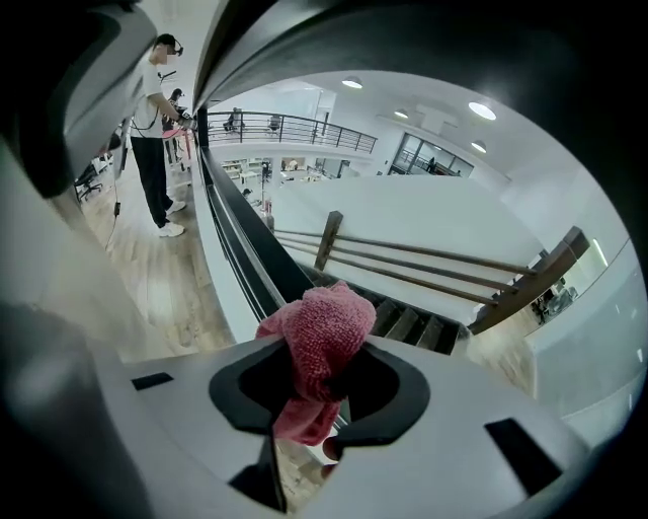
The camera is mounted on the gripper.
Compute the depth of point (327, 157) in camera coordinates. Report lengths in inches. About 221.3 in.
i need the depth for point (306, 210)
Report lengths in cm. Somewhere near 273.4 cm.
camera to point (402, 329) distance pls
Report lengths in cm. 133.4 cm from the camera.
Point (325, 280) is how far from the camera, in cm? 251.0 cm from the camera.
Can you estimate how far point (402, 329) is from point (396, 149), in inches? Around 321.5 in.
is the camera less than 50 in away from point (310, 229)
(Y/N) N.
